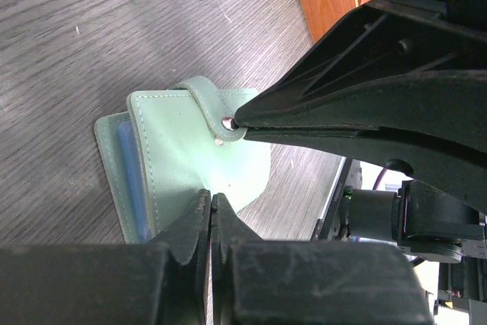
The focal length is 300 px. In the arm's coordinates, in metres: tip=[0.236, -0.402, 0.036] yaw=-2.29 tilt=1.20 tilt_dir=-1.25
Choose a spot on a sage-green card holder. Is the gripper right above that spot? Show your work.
Sage-green card holder: pixel (195, 155)
Where the gripper would land: (209, 197)
Offset right in the picture ≈ -0.010 m
Offset up in the picture ≈ 0.021 m
Picture right, in the arm's axes = (cos(yaw), sin(yaw)) = (cos(-2.29), sin(-2.29)) = (-0.659, -0.752)
Picture up, in the arm's axes = (-sin(yaw), cos(yaw)) = (0.752, -0.659)
Move = offset right · picture right + offset up · picture up = -0.010 · (-0.659, -0.752) + 0.021 · (0.752, -0.659) = (0.022, -0.006) m
Target = tip + move = (0.236, -0.402) + (0.022, -0.006) = (0.258, -0.408) m
Length of the move = √(0.022² + (-0.006)²) = 0.023 m
Lined up (within 0.02 m)? 0.023 ≥ 0.02, so no
